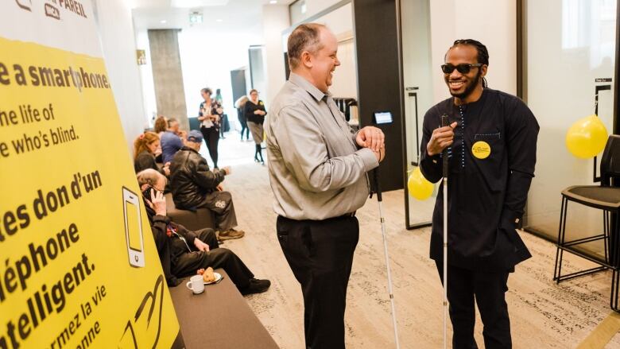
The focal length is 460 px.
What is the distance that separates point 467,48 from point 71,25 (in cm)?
158

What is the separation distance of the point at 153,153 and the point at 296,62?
4.42m

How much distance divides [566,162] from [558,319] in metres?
1.60

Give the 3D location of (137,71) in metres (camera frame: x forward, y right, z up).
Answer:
(9.49, -3.59, 2.15)

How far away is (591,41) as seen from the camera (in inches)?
141

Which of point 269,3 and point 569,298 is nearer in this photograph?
point 569,298

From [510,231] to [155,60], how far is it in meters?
12.9

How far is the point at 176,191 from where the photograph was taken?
4820 mm

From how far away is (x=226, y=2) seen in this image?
9.91m

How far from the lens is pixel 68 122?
1040 mm

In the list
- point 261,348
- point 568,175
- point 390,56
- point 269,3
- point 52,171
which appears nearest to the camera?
point 52,171

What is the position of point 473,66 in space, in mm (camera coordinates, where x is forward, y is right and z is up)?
(2008, 717, 475)

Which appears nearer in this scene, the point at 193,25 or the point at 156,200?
the point at 156,200

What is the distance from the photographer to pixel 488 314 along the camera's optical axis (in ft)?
6.77

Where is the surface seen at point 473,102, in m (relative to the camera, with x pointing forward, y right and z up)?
(2.07, 0.74, 0.32)

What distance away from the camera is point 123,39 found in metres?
7.02

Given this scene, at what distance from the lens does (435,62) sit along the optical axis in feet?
15.1

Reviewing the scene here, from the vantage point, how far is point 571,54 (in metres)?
3.77

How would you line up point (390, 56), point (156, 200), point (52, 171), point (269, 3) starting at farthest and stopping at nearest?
point (269, 3), point (390, 56), point (156, 200), point (52, 171)

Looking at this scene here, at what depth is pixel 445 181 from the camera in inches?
81.3

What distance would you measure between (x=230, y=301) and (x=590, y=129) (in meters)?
2.86

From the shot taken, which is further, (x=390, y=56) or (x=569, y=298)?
(x=390, y=56)

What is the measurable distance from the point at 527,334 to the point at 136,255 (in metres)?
2.43
